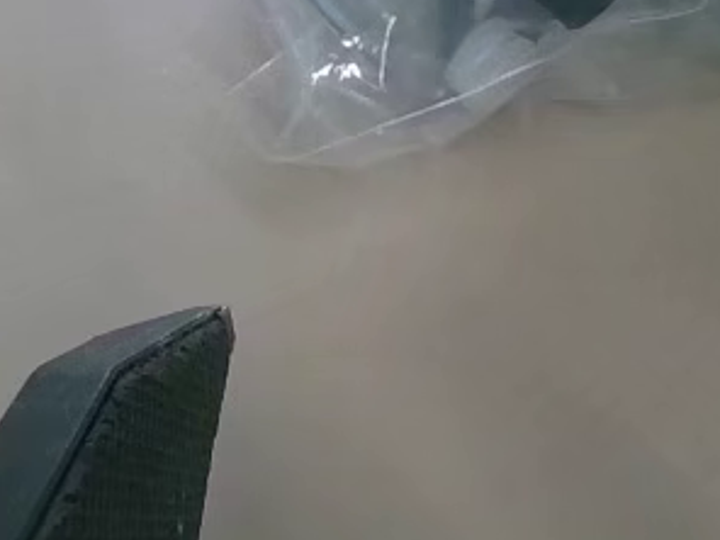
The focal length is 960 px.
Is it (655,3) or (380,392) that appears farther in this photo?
(655,3)

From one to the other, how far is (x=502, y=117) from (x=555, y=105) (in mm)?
12

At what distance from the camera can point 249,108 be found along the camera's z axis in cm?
21.3

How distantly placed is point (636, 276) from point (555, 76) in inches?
2.15

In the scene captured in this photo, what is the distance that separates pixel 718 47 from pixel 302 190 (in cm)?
10.4

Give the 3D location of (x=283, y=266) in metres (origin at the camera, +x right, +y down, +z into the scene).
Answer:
(-0.014, -0.001, 0.184)

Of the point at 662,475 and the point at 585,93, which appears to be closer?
the point at 662,475

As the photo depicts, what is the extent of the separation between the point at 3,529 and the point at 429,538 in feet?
0.28

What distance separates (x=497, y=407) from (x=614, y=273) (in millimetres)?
40

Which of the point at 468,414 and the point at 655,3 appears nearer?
the point at 468,414

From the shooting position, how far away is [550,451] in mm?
152

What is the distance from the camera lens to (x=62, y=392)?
77 millimetres

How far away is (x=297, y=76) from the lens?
212 millimetres

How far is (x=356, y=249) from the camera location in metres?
0.19

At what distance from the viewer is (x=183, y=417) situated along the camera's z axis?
0.09 meters

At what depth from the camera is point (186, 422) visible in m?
0.09

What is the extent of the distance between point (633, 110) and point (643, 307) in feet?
0.18

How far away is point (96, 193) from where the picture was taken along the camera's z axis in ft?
0.65

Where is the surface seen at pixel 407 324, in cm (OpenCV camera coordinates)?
(0.9, 1.0, 17.3)

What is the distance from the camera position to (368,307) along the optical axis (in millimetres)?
176

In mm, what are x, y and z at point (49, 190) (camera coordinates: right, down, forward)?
(-61, -16, 199)
